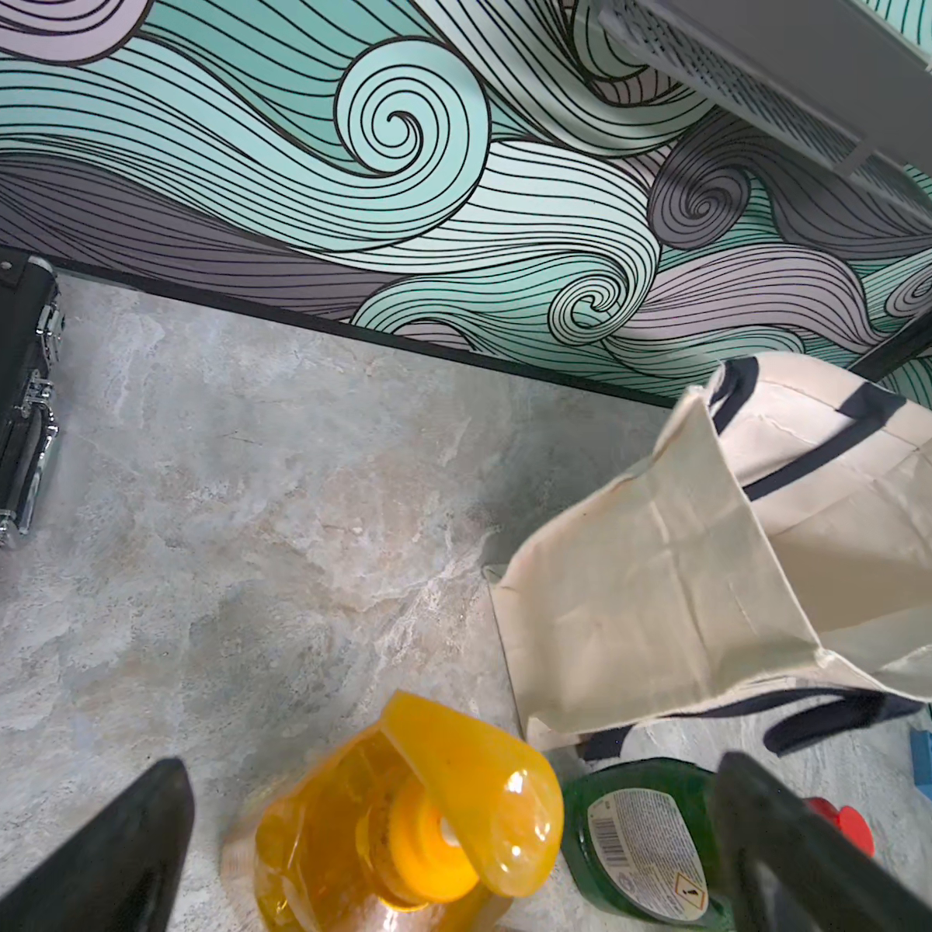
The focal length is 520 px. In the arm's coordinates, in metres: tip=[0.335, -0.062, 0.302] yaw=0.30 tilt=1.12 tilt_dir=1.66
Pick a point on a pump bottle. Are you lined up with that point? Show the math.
Pump bottle: pixel (401, 824)
Going straight down, the gripper lands at: (322, 816)
Offset right in the picture ≈ 0.016 m
Offset up in the picture ≈ -0.004 m
Picture right, in the arm's axes = (cos(yaw), sin(yaw)) = (cos(0.30), sin(0.30)) = (0.955, 0.296)
Picture up, in the arm's axes = (-sin(yaw), cos(yaw)) = (-0.296, 0.955)
Move = offset right × picture right + offset up × picture up = 0.016 × (0.955, 0.296) + (-0.004) × (-0.296, 0.955) = (0.016, 0.001) m
Goal = tip + move = (0.335, -0.062) + (0.016, 0.001) = (0.351, -0.061) m
Distance to move = √(0.016² + 0.001²) = 0.016 m
Lined up (within 0.02 m)? 0.016 < 0.02, so yes
